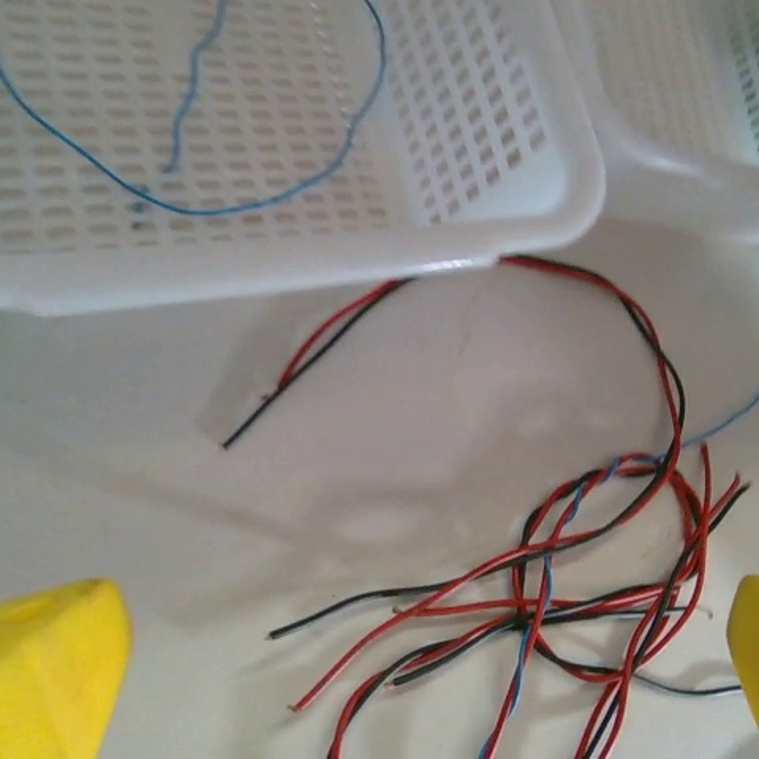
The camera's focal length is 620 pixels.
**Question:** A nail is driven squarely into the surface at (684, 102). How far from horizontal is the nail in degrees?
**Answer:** 89 degrees

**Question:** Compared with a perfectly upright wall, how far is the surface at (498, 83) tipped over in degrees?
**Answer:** 15 degrees

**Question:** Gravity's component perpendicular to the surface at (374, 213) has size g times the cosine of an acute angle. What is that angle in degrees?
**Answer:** 0 degrees

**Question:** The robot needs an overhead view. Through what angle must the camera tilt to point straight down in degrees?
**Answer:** 25 degrees

